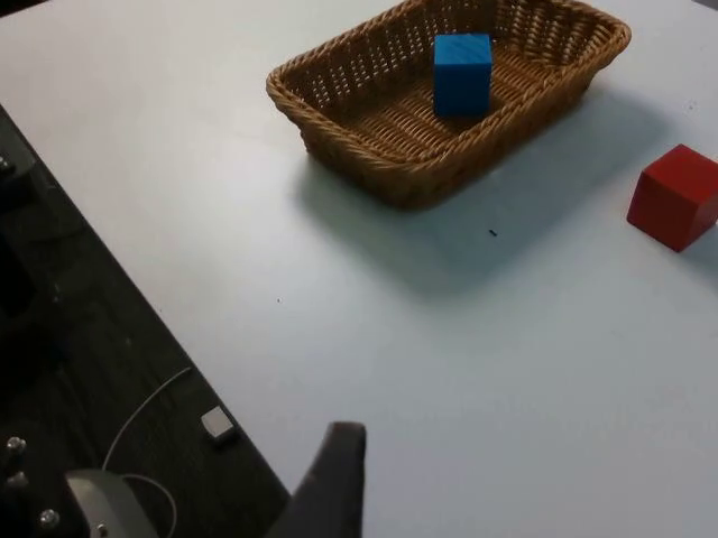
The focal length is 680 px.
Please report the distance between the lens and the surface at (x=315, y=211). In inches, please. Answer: 22.8 inches.
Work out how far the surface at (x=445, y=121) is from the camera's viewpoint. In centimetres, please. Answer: 63.4 centimetres.
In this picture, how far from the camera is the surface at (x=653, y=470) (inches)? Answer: 16.1 inches.
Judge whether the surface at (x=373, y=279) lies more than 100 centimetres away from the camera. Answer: No.
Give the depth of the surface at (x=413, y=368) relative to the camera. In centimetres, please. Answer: 46.7 centimetres.
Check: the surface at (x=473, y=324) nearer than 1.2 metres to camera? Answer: Yes.
